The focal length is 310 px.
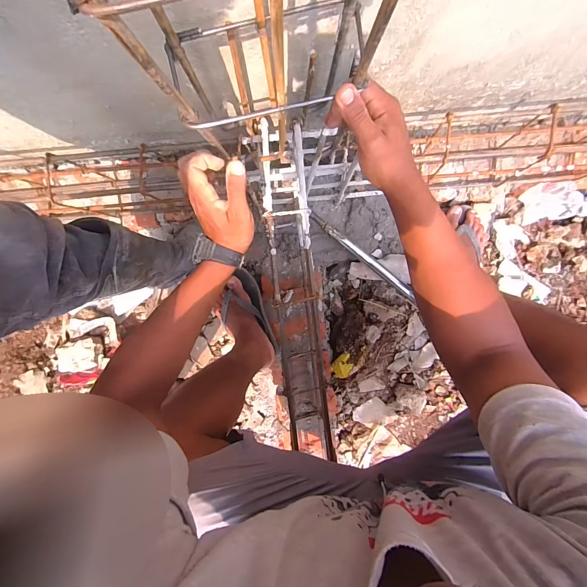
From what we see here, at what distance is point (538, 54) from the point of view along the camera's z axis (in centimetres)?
46.4

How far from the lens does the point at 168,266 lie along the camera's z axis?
2.137 feet

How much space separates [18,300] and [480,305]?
1.597 ft

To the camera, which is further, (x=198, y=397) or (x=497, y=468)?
(x=198, y=397)

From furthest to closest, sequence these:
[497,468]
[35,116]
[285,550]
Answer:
1. [35,116]
2. [497,468]
3. [285,550]

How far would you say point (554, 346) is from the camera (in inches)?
15.63

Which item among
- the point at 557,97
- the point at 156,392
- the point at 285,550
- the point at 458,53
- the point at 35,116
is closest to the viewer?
the point at 285,550

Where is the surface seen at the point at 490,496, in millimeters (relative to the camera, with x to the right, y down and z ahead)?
(180, 185, 282)

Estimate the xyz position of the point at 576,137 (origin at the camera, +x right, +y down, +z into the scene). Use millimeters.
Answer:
(659, -364, 721)

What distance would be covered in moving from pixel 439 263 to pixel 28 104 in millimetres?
651

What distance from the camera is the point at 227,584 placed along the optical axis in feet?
0.639

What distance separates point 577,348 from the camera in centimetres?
37.1

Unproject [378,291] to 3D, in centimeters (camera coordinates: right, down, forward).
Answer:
(22.3, -0.6, 81.7)

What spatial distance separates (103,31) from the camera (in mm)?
350

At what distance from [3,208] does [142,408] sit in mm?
241

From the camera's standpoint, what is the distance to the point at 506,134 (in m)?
0.708

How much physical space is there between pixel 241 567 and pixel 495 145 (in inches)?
35.20

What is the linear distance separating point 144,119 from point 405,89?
1.490 feet

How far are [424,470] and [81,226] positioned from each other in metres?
0.634

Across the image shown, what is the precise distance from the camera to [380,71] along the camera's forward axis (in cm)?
46.7

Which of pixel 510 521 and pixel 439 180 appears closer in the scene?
pixel 510 521

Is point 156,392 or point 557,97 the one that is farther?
point 557,97

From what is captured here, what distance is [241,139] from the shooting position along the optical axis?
0.550 metres
